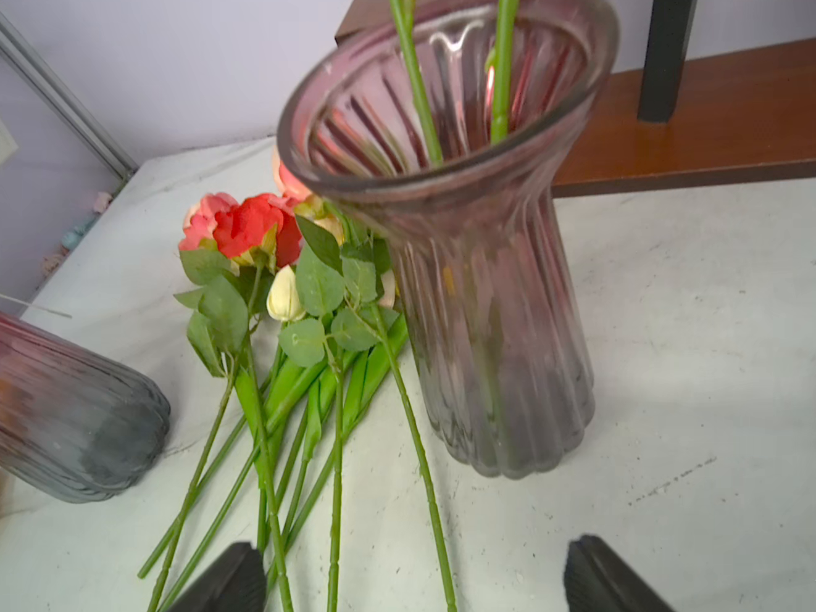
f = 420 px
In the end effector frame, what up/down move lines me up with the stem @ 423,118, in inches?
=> 3 up
